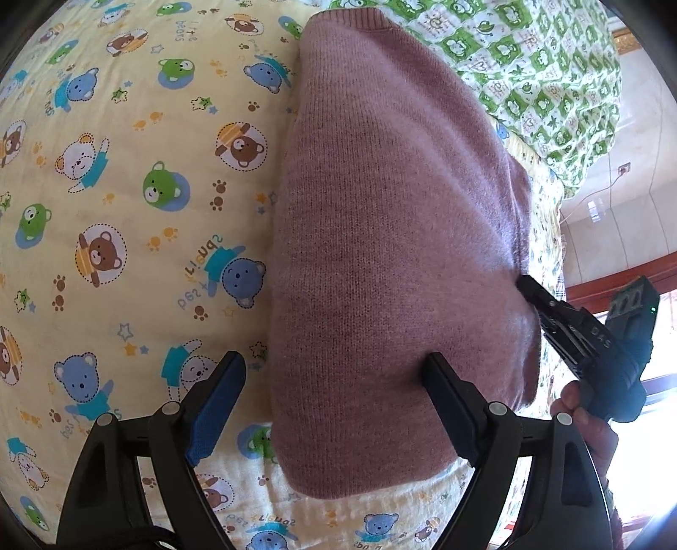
Operator: Say whether the pale yellow quilted blanket at pixel (126, 212) is located less than 0.065 meters from the camera that shot this.
Robot: no
Operator: Say whether the pink-mauve knitted sweater at pixel (393, 254) is located less than 0.16 meters from the camera that shot this.
Robot: yes
Operator: Say whether the surface at (367, 94) is located less than 0.07 meters from the camera that shot this.
Robot: no
Operator: Say whether the surface at (420, 126) is located less than 0.3 meters from the camera that shot this.
Robot: yes
